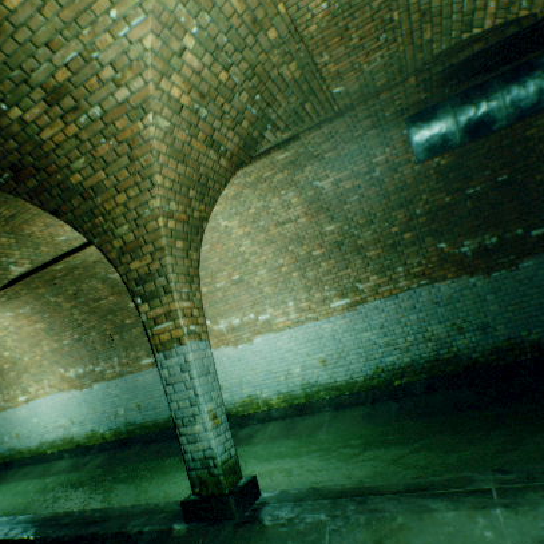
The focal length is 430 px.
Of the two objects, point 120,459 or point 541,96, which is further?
point 120,459

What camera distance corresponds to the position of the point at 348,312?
28.7 ft

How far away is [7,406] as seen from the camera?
12102 millimetres

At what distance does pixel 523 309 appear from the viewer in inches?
308

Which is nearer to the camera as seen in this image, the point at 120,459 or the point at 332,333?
the point at 332,333

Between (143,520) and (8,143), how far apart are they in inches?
166

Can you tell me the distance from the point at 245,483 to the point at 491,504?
7.24 feet

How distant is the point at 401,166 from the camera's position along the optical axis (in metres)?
7.84

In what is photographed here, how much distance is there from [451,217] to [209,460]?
6.13 m

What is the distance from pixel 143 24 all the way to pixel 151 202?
1.45 meters

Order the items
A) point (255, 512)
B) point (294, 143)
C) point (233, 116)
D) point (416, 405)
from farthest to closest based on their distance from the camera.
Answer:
point (416, 405) → point (294, 143) → point (233, 116) → point (255, 512)

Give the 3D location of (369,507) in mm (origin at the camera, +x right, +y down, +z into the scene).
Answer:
(828, 2022, 3582)

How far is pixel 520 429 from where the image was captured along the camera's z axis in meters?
6.29

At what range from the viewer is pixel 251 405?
9337mm

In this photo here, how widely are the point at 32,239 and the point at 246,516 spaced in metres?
5.65

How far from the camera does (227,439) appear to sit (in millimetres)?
4413

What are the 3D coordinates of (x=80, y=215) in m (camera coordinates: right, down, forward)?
(-2.02, -0.59, 4.39)

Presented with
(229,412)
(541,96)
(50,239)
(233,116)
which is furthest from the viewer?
(229,412)

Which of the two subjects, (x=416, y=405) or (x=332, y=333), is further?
(x=332, y=333)

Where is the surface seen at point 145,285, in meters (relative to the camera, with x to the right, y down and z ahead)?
(-1.37, 0.15, 4.44)

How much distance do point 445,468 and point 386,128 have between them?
4953 mm

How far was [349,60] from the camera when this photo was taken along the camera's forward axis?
5.27m

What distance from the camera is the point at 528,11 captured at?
4649mm
